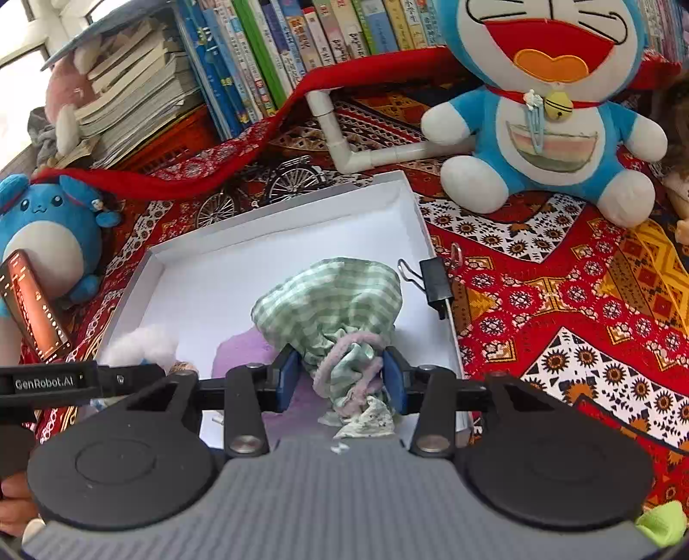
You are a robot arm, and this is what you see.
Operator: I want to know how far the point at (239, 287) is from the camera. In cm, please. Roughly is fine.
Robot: 28
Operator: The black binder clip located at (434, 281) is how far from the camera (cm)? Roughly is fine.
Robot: 18
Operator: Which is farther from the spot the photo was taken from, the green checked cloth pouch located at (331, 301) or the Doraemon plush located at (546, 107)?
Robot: Doraemon plush
